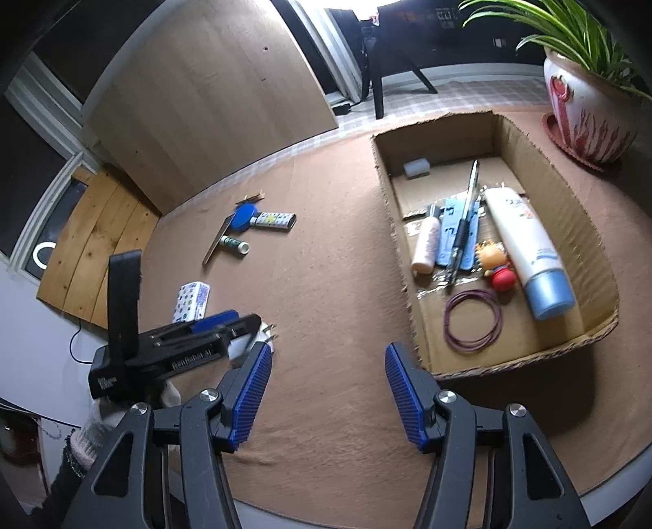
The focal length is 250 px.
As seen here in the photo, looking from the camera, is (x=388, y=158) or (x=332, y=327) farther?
(x=388, y=158)

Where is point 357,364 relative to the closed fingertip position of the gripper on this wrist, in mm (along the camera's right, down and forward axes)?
(27, 40, 92)

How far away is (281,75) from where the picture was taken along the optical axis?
333mm

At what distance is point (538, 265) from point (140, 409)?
25.3 cm

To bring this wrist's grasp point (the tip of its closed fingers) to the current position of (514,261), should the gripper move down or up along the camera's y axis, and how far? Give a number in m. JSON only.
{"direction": "up", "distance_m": 0.054}

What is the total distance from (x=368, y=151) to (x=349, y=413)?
1.144 ft

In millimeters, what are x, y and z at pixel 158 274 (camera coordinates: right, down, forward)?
(-377, -16, 472)

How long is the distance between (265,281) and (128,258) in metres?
0.183

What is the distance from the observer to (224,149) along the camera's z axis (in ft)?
1.519

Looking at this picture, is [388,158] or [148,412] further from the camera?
[388,158]

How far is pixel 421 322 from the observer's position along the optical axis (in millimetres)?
191

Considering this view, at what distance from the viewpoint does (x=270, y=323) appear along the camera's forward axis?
28.3 cm

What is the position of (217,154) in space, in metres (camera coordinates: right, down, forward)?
(-0.246, -0.285, 0.474)

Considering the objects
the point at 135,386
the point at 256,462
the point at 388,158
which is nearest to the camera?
the point at 135,386

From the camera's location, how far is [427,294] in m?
0.214

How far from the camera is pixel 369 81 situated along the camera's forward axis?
39.5cm

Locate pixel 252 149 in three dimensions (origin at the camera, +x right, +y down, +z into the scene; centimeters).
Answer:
(-15.8, -28.2, 46.5)

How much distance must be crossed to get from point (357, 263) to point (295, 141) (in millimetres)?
333

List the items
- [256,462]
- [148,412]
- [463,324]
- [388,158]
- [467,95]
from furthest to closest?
[467,95], [388,158], [256,462], [463,324], [148,412]

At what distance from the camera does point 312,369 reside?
0.779ft

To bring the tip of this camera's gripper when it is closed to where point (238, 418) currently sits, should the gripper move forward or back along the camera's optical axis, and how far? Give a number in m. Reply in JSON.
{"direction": "back", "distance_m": 0.059}

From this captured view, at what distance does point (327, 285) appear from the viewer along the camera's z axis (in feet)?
0.892

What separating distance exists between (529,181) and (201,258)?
19.75 inches

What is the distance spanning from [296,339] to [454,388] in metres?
0.164

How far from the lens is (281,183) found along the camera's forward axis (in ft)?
1.302

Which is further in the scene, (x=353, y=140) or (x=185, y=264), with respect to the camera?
(x=185, y=264)

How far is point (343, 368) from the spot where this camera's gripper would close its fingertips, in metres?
0.107
